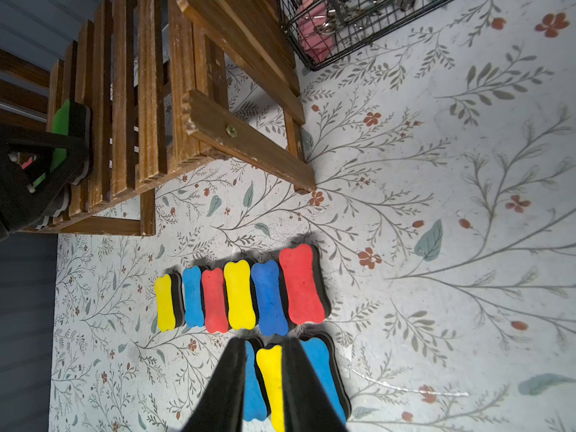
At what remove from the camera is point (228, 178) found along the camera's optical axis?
1.086 feet

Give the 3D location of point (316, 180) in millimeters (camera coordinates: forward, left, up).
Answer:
(271, -30, 37)

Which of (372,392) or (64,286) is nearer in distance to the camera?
(372,392)

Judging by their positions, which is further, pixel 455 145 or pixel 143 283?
pixel 143 283

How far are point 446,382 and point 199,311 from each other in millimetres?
256

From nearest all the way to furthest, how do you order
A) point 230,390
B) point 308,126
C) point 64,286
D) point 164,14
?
point 230,390 < point 164,14 < point 308,126 < point 64,286

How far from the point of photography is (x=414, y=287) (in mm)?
221

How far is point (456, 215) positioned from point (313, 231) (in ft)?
0.408

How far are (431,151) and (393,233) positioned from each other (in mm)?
74

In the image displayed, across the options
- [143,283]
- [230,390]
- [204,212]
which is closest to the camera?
[230,390]

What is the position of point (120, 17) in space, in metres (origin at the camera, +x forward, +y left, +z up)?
(0.214, 0.161, 0.177)

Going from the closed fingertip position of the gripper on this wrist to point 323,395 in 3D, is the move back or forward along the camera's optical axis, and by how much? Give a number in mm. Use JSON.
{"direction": "back", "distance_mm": 28}

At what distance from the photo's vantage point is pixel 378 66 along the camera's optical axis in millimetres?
254

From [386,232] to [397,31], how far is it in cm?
18.7

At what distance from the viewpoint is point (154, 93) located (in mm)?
172

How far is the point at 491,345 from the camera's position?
196 millimetres

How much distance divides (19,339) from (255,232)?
2.182 feet

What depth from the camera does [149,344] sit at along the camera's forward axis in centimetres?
36.9

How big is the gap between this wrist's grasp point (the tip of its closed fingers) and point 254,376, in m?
0.196

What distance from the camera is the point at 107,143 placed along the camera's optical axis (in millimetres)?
211

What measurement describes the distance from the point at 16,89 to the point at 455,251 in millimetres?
509

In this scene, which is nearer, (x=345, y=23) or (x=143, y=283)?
(x=345, y=23)

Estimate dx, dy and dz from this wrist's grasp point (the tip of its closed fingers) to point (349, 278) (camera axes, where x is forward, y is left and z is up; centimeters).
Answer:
(14.9, -6.8, -0.8)

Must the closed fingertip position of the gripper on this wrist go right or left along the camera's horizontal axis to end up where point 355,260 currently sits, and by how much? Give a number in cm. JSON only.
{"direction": "right", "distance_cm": 7.3}

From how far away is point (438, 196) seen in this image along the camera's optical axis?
22.0cm

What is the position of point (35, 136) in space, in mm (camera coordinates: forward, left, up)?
(158, 184, 54)

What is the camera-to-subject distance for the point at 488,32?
0.710 feet
